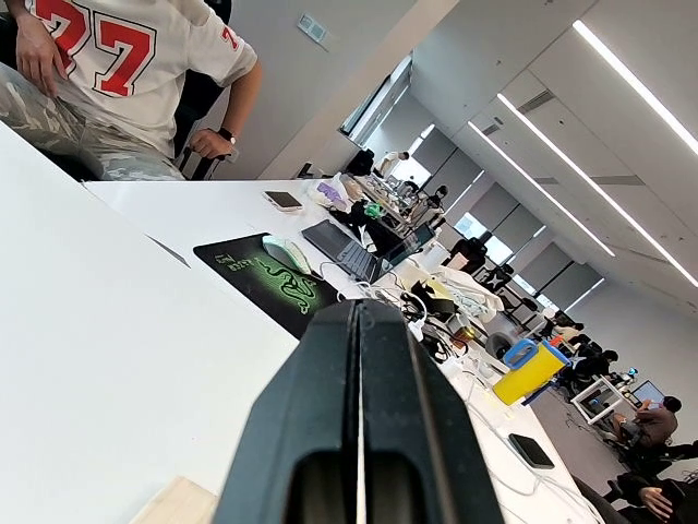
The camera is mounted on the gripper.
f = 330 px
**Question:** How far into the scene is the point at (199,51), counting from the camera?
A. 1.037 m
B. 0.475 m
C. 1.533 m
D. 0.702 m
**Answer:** A

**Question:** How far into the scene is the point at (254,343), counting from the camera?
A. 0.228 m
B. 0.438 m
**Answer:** B

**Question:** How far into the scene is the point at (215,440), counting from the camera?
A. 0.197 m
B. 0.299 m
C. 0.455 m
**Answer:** B

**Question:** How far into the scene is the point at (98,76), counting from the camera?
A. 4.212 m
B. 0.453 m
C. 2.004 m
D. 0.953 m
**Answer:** D

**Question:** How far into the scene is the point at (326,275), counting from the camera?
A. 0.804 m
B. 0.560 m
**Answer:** A

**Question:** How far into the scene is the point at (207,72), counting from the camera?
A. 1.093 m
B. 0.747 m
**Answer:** A

